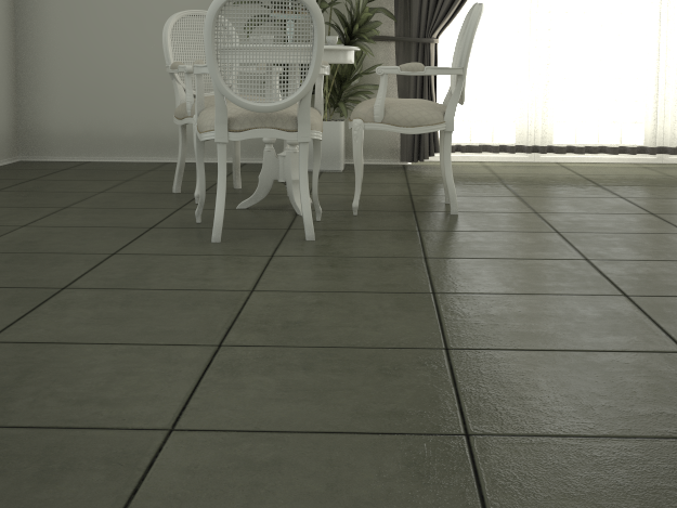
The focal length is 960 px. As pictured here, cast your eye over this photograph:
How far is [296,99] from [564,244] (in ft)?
4.14

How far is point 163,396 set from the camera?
2139mm

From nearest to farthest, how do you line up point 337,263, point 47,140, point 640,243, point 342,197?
1. point 337,263
2. point 640,243
3. point 342,197
4. point 47,140

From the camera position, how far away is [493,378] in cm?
227

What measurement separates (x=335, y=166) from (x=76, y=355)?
4391mm

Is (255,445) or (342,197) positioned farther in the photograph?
(342,197)

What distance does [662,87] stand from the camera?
7.04 meters

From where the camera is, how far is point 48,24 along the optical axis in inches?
282

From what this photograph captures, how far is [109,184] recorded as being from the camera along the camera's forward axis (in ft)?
19.3

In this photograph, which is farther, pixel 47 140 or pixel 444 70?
pixel 47 140

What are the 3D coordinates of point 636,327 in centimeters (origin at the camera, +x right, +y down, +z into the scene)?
(84, 20, 270)

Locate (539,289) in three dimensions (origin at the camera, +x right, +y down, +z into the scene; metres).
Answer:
(0.66, 0.12, 3.16)

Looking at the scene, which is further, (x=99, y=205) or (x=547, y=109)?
(x=547, y=109)

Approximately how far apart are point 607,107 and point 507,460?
574 centimetres

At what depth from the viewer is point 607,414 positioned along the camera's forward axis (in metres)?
2.04

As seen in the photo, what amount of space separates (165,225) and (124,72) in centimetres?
321

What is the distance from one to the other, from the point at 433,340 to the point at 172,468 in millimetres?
985

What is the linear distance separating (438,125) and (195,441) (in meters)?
3.03

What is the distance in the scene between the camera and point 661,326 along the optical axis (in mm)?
2716

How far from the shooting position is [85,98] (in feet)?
23.8

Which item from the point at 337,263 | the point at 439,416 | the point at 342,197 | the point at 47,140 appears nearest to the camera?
the point at 439,416

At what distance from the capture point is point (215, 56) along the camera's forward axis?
3799mm

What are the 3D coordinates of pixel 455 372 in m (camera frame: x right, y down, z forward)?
(0.28, 0.28, 2.31)
